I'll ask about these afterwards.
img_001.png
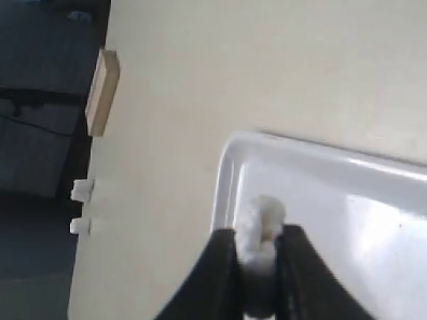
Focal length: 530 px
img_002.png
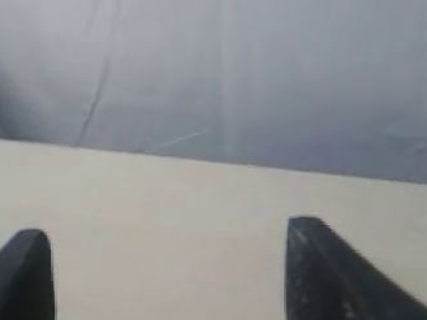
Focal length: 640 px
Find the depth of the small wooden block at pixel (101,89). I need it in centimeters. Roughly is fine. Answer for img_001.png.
72 centimeters
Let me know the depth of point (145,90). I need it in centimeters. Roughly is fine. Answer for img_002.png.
90 centimeters
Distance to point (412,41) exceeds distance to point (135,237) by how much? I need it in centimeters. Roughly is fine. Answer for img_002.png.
12 centimeters
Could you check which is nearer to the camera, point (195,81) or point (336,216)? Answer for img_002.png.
Point (336,216)
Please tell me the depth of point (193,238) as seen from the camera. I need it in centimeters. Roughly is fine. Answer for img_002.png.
63 centimeters
